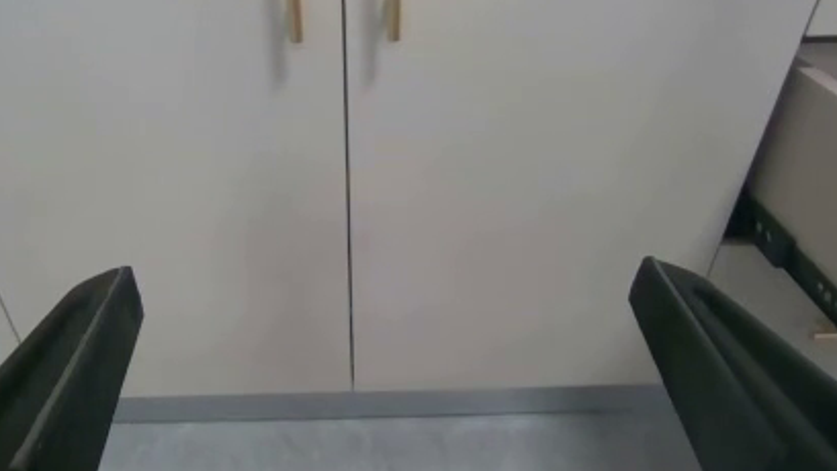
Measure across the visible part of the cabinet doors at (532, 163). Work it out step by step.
Physical size ≈ 39.1 cm
Edge pixels: (350, 163), (747, 163)
Apparent size = 747 - 350 = 397 px
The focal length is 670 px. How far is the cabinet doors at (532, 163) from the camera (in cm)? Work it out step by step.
Distance from the camera = focal length × physical size / apparent size = 670 × 39.1 / 397 = 66.0 cm
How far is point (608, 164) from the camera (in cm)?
64.9
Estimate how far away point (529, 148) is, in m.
0.64
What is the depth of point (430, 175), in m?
0.65
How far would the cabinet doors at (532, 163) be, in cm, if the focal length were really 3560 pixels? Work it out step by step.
Distance from the camera = focal length × physical size / apparent size = 3560 × 39.1 / 397 = 350.6 cm
